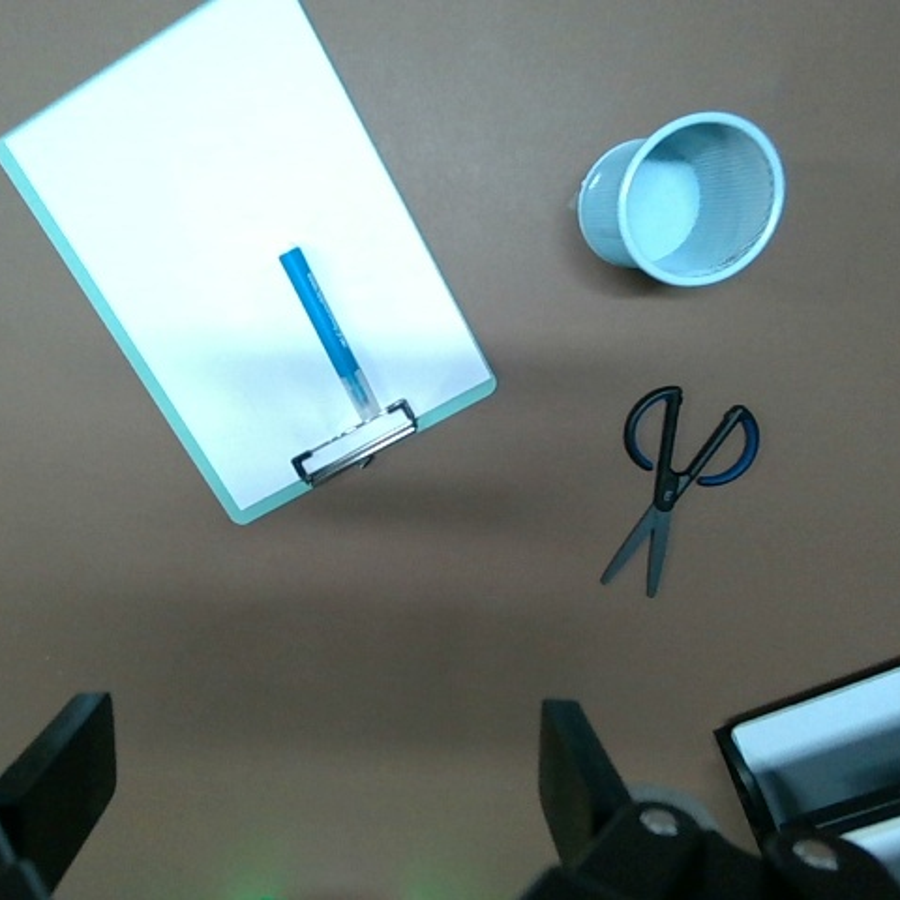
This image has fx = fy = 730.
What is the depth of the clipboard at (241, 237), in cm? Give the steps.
Physical size ≈ 30.7 cm
Opposite edges: (131, 53), (372, 454)
Size in pixels = √((372 − 131)² + (454 − 53)²) = 468 px
Depth = focal length × physical size / size in pixels = 730 × 30.7 / 468 = 47.9 cm
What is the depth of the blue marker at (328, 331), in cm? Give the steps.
Physical size ≈ 12.8 cm
Opposite edges: (289, 252), (372, 418)
Size in pixels = √((372 − 289)² + (418 − 252)²) = 186 px
Depth = focal length × physical size / size in pixels = 730 × 12.8 / 186 = 50.2 cm
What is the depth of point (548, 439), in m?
0.529
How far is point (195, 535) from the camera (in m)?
0.554
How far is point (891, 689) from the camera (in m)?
0.560
